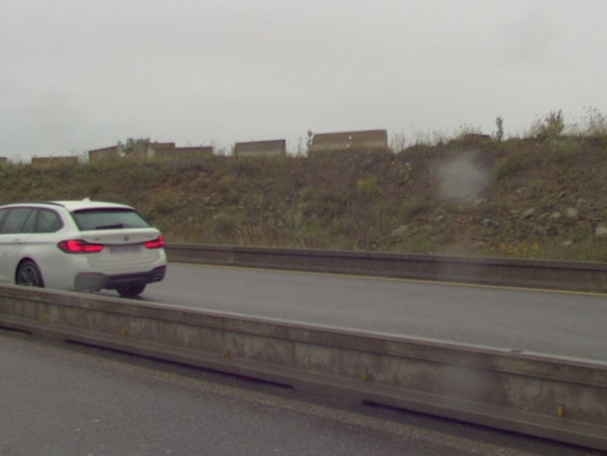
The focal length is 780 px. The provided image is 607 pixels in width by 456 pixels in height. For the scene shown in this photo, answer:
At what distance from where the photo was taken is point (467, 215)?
22.5 meters

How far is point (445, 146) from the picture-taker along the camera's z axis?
27235mm

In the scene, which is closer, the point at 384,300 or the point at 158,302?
the point at 158,302

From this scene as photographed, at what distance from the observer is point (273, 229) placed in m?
26.3

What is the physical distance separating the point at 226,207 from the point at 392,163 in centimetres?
644

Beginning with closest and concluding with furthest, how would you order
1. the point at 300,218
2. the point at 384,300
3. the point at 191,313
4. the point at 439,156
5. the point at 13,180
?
the point at 191,313 < the point at 384,300 < the point at 300,218 < the point at 439,156 < the point at 13,180

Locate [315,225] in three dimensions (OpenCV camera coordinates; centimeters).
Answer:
(43, -9, 2608)

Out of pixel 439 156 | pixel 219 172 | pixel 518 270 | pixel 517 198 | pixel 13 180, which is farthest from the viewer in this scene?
pixel 13 180

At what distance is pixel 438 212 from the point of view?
23244mm

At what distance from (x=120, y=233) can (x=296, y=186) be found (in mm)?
19754

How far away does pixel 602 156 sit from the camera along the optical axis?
22.3 meters

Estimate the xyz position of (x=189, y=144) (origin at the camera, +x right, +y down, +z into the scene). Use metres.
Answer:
(-5.11, -3.66, 34.79)

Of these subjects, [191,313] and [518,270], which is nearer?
[191,313]

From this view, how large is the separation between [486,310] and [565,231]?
7.70 meters

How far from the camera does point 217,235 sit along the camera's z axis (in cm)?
998

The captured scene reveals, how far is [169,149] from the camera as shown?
41968mm

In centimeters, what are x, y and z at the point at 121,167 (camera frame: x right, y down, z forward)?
(-804, -259, 3431)

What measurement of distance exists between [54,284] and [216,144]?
22.9 m

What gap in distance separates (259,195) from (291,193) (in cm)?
128

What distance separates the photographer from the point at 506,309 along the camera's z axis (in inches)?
411

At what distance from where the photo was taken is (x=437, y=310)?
34.3 feet

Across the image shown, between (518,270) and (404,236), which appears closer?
(518,270)

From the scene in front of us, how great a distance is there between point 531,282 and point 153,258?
6.56 m
